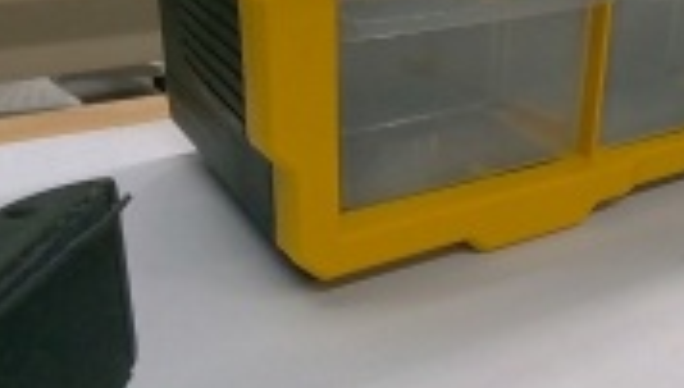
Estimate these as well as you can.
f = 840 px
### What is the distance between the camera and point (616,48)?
330 millimetres.

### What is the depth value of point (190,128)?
368 millimetres.

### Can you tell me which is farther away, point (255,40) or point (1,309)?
Point (255,40).

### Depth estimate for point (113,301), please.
84 millimetres.

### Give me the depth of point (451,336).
273 millimetres.

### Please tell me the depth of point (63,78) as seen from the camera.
1344 millimetres.

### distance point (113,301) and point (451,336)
201 millimetres.

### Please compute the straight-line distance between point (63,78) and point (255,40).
1172 millimetres.

